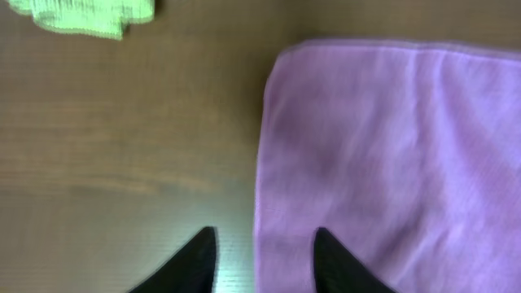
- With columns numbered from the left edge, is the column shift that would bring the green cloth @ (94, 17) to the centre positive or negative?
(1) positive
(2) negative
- 1
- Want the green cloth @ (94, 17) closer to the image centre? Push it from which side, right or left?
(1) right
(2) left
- 2
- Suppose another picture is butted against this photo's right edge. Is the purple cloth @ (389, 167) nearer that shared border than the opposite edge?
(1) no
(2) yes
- 2
